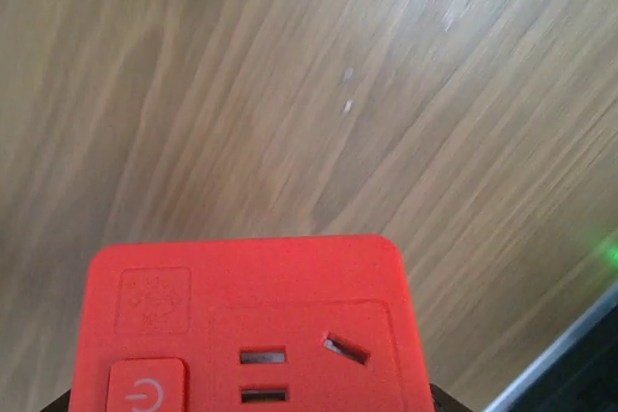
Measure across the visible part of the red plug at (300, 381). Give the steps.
Real span ~ 5.6 cm
Opposite edges: (74, 381), (426, 381)
Span in pixels = 426 - 74 = 352 px
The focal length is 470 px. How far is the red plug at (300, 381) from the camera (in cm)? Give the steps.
Depth = focal length * real span / span in pixels = 470 * 5.6 / 352 = 7.5 cm
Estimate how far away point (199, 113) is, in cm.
13.2
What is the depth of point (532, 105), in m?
0.146
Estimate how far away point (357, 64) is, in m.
0.131
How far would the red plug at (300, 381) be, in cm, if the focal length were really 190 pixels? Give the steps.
Depth = focal length * real span / span in pixels = 190 * 5.6 / 352 = 3.0 cm
